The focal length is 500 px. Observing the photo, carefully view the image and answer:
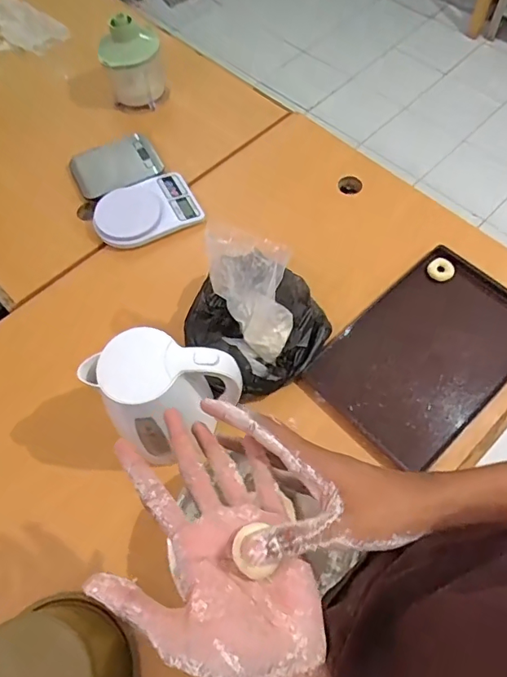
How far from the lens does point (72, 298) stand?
2.939ft

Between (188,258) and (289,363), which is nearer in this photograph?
(289,363)

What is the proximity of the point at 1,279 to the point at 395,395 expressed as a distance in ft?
2.403

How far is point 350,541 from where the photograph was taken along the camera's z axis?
30.6 cm

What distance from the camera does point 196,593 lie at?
304 mm

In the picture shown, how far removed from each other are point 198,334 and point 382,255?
447mm

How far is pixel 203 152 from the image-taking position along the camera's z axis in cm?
105.8

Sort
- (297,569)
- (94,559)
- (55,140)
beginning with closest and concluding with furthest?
(297,569) < (94,559) < (55,140)

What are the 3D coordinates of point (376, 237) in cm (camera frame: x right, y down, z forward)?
(24.9, -20.4, 100.6)

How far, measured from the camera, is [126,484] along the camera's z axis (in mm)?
757

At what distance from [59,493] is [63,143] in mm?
748

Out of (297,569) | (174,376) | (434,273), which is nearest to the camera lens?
(297,569)

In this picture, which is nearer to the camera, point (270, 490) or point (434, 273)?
point (270, 490)

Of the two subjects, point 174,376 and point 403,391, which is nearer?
point 174,376

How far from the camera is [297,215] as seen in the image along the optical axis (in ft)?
3.319

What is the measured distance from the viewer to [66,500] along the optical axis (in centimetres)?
74.9

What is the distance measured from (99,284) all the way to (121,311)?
0.065 metres

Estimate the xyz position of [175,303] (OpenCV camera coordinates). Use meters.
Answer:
(-0.143, -0.065, 0.912)

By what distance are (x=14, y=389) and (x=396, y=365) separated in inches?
25.30

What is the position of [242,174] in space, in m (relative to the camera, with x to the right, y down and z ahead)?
(-0.022, -0.332, 1.007)

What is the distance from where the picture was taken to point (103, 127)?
1.089 meters

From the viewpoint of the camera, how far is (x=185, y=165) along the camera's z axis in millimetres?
1091

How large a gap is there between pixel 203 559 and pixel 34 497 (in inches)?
21.10
